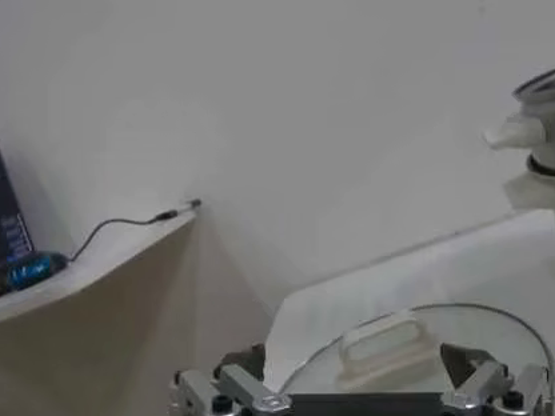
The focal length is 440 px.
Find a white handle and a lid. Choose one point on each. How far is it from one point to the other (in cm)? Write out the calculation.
White handle: at (520, 134), depth ≈ 38.4 cm
Lid: at (384, 358), depth ≈ 43.2 cm
Offset in the image plane ≈ 23.8 cm
Depth offset = 43.2 − 38.4 = 4.8 cm
Straight-line distance = √(offset in the image plane² + depth offset²) = √(23.8² + 4.8²) = 24.3 cm
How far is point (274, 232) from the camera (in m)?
0.786
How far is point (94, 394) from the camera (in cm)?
92.9
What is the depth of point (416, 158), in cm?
72.2
